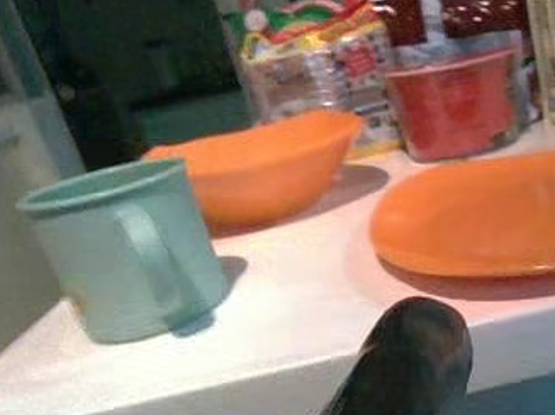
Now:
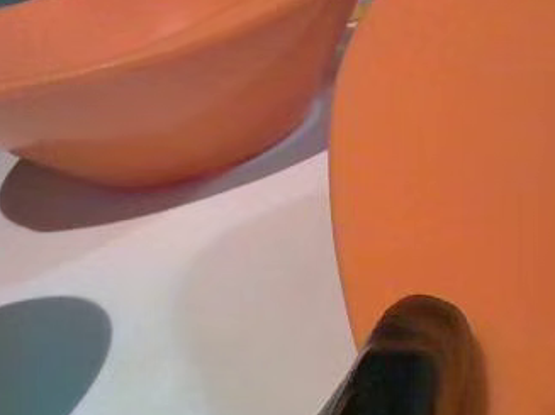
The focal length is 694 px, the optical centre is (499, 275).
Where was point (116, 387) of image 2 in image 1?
[252, 272]
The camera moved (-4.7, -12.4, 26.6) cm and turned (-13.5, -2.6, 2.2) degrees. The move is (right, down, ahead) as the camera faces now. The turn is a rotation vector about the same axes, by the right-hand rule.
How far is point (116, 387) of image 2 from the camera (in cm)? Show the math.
In image 1: (252, 272)
Lens distortion: small
Corrected for the turn = (252, 272) rotated by (13.5, 2.6, -2.2) degrees = (278, 116)
Disparity in y = 116 − 387 = -271 px
Pixels from centre = 116 − 275 = -159 px
Depth = (focal length × move down − pixels from centre × move ahead) / disparity = (694 × (-12.4) − (-159) × 26.6) / (-271) = (-8605.6 − (-4229.4)) / (-271) = -4376.2 / (-271) = 16.1 cm
